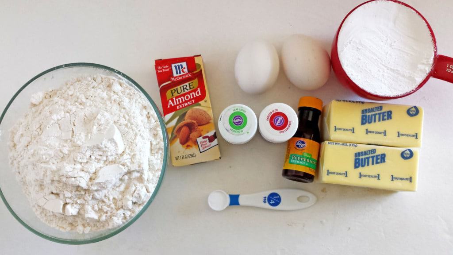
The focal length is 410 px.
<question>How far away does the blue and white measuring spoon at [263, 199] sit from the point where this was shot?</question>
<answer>40.7 cm</answer>
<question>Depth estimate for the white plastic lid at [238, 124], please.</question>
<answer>38.2 cm</answer>
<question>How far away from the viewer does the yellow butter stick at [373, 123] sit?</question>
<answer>38.5 cm</answer>
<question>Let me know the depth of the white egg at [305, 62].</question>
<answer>38.7 cm</answer>
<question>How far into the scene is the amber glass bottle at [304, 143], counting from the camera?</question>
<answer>38.6 cm</answer>
